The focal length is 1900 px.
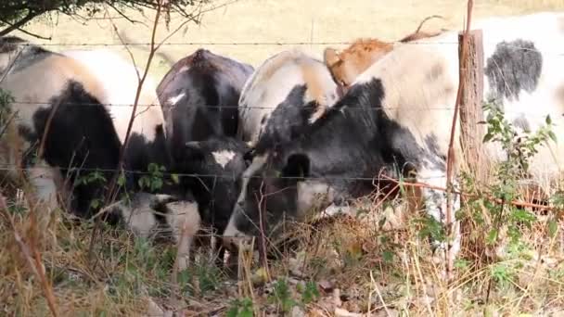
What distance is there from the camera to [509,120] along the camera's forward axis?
1378 cm

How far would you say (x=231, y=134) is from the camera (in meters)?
19.2

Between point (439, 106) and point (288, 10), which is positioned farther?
point (288, 10)

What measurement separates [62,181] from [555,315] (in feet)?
17.8

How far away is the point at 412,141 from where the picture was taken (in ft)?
45.0

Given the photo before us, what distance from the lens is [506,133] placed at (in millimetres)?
11047

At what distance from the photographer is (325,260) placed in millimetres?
11414

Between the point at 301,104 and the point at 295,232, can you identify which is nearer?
the point at 295,232

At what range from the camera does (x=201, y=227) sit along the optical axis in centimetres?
1505

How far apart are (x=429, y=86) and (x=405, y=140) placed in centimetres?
44

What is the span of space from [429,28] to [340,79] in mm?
17758

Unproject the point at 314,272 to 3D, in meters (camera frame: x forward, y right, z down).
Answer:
(11.09, 0.19, 0.66)

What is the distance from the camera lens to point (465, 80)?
39.7ft

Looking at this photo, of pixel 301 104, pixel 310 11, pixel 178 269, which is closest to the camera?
pixel 178 269

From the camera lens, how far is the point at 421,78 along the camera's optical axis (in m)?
13.9

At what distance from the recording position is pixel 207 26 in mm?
39687

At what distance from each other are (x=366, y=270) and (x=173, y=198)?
4.27 meters

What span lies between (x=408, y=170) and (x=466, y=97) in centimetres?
181

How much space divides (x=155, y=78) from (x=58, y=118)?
14.6m

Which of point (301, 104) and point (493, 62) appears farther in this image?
point (301, 104)

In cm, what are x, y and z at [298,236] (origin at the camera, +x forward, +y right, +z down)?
(1330, 11, 55)

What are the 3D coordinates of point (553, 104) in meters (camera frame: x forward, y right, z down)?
(14.06, 2.01, -0.40)

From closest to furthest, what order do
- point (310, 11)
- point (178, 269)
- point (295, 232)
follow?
point (178, 269), point (295, 232), point (310, 11)
